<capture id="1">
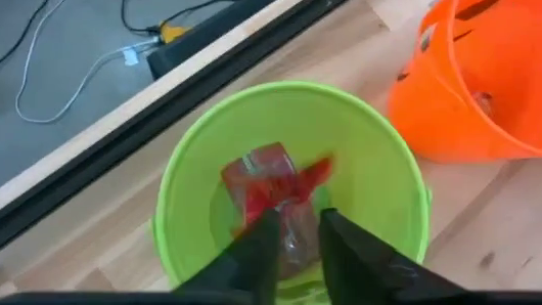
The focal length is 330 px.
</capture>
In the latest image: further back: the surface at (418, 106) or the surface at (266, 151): the surface at (418, 106)
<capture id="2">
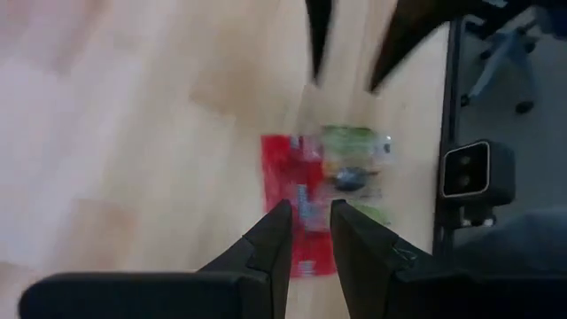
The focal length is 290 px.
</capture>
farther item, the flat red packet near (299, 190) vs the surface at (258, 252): the flat red packet near (299, 190)
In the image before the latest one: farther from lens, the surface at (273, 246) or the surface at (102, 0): the surface at (102, 0)
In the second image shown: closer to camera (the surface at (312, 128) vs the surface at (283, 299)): the surface at (283, 299)
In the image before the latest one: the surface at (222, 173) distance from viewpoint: 22 centimeters
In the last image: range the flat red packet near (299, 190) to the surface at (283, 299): 16 centimeters
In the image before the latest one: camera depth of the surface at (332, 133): 22 centimeters
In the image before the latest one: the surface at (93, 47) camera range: 120 centimeters
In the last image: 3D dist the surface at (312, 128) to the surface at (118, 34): 18 centimeters
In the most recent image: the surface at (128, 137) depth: 21 centimeters
